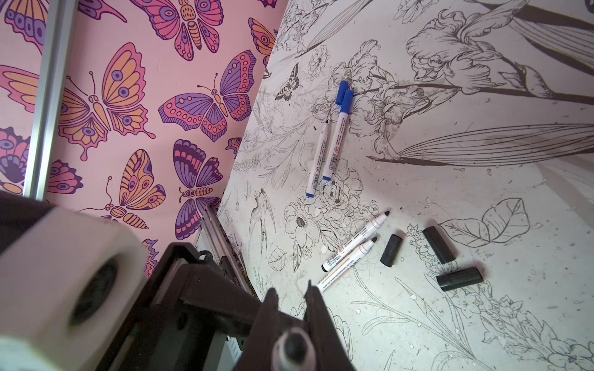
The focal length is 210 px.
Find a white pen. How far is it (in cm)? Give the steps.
Location: (316, 166)
Opposite edges: (309, 197), (327, 120)
Span in pixels = √((327 − 309)² + (197 − 120)²) = 79 px
Actual span ≈ 12.6 cm
Depth = focal length × actual span / span in pixels = 210 × 12.6 / 79 = 33.5 cm
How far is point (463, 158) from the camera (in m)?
0.217
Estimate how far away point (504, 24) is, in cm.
21.0
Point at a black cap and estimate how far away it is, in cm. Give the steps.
Location: (388, 255)
Opposite edges: (385, 265), (397, 236)
Span in pixels = √((397 − 385)² + (265 − 236)²) = 31 px
Actual span ≈ 3.5 cm
Depth = focal length × actual span / span in pixels = 210 × 3.5 / 31 = 23.7 cm
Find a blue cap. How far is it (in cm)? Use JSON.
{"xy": [343, 87], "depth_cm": 33.8}
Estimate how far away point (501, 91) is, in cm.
20.3
